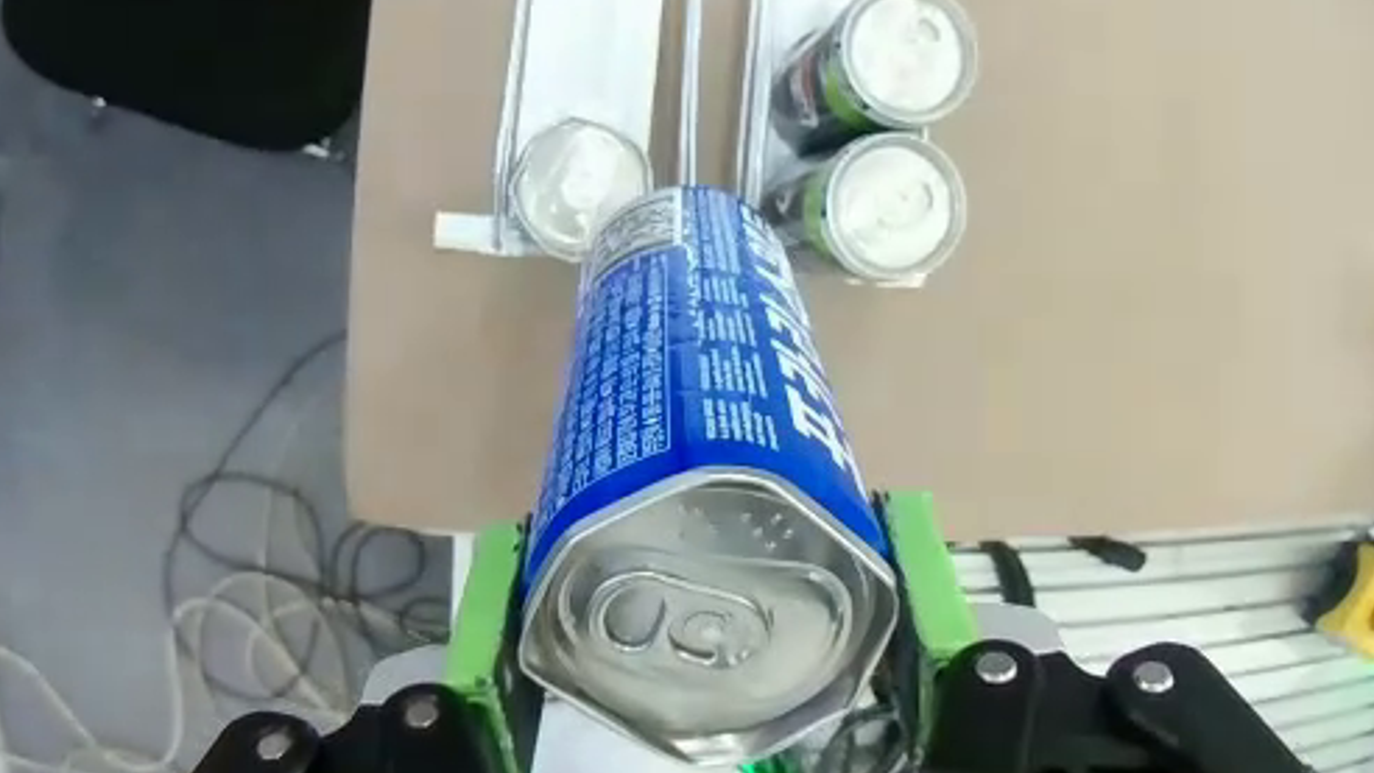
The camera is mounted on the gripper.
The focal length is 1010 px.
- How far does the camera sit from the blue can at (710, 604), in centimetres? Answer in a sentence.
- The distance between the lens and the blue can at (710, 604) is 13 centimetres.
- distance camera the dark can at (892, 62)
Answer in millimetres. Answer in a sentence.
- The dark can at (892, 62) appears at a camera distance of 365 millimetres.
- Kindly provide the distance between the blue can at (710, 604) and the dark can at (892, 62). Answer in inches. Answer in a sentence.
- The direct distance between the blue can at (710, 604) and the dark can at (892, 62) works out to 11 inches.
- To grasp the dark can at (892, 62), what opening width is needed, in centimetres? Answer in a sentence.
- A gripper closing on the dark can at (892, 62) needs an opening of about 5 centimetres.
